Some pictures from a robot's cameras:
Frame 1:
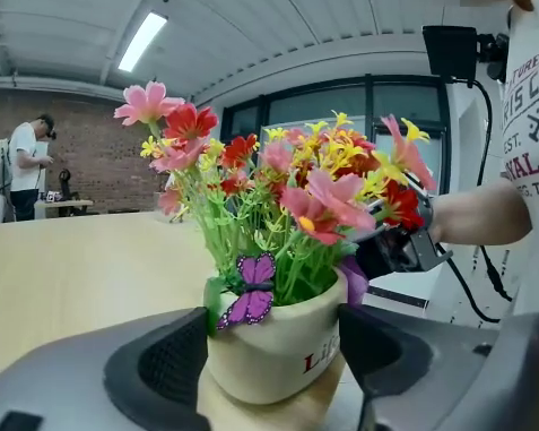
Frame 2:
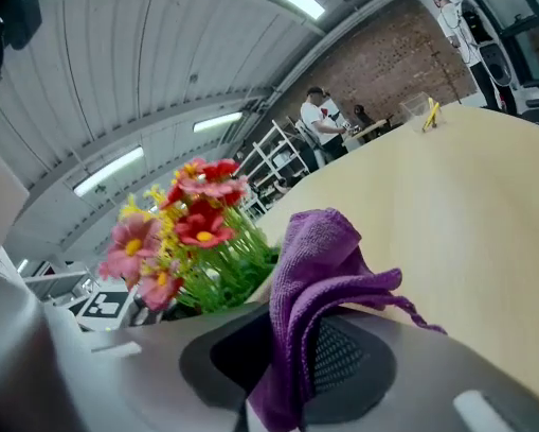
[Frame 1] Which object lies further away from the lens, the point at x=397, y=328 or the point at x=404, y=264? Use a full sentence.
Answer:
Of the point at x=397, y=328 and the point at x=404, y=264, the one sitting further away is the point at x=404, y=264.
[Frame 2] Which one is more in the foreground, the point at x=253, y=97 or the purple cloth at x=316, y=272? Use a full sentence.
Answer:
Of the point at x=253, y=97 and the purple cloth at x=316, y=272, the lower depth value goes to the purple cloth at x=316, y=272.
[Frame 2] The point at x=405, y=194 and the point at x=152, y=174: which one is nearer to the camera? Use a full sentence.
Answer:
Measured from the camera, the closer of the point at x=405, y=194 and the point at x=152, y=174 is the point at x=405, y=194.
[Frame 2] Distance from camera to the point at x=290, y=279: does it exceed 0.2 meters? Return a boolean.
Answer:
False
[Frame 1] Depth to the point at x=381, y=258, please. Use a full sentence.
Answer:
In camera coordinates, the point at x=381, y=258 has a depth of 0.200 meters.
